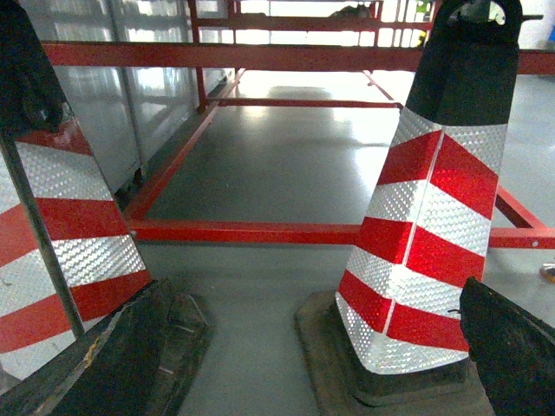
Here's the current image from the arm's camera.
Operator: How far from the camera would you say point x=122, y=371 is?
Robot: In this image, the depth of point x=122, y=371 is roughly 0.074 m.
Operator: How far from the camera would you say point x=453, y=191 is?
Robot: In this image, the depth of point x=453, y=191 is roughly 0.464 m.
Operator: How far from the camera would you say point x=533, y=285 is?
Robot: In this image, the depth of point x=533, y=285 is roughly 0.927 m.
